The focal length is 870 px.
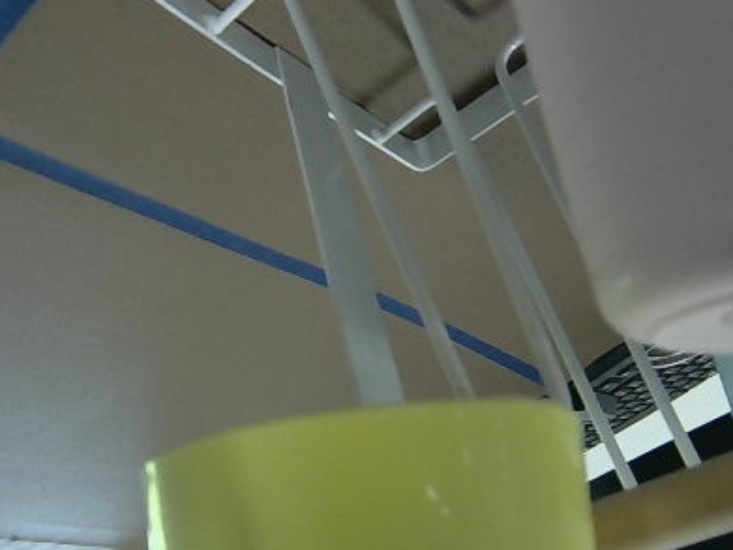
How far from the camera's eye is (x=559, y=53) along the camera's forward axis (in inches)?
5.13

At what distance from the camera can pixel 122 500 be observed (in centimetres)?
58.7

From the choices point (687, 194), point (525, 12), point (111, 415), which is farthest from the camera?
point (111, 415)

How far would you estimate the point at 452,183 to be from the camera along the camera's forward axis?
1.163ft

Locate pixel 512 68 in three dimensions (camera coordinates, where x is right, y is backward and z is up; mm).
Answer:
(50, -304, 70)

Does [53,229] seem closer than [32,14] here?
No

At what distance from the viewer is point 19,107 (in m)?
0.272

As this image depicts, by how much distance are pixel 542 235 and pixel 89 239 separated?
0.201m

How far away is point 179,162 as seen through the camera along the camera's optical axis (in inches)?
12.18

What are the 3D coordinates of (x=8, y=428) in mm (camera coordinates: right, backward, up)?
(-195, -459, -84)

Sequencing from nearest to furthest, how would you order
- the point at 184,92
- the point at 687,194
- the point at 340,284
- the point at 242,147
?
1. the point at 687,194
2. the point at 340,284
3. the point at 184,92
4. the point at 242,147

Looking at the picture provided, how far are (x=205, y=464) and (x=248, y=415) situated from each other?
0.421m

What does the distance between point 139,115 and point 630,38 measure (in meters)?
0.200

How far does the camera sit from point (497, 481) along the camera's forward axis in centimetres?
9.6

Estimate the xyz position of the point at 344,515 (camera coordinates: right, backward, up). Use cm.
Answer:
(-0.2, -9.0, -2.5)

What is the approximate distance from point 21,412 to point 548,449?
0.402 m

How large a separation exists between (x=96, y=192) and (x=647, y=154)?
238 millimetres

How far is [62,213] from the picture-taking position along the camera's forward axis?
318mm

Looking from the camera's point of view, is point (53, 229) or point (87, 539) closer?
point (53, 229)

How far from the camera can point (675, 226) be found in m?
0.113

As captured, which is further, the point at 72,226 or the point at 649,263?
the point at 72,226

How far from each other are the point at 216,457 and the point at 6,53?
201mm

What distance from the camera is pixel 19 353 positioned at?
395 mm
